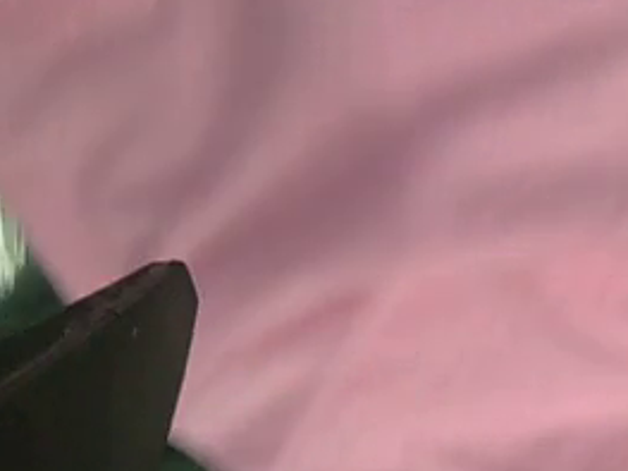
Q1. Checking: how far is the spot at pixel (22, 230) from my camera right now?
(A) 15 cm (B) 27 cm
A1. B

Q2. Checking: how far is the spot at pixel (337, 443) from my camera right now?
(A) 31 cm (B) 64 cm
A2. A

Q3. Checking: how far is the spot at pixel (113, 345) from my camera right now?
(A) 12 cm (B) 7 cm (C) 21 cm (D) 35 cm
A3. A

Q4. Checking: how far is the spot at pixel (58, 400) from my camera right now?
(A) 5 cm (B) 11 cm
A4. B

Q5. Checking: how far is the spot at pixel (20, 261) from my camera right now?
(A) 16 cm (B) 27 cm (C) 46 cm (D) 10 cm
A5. B

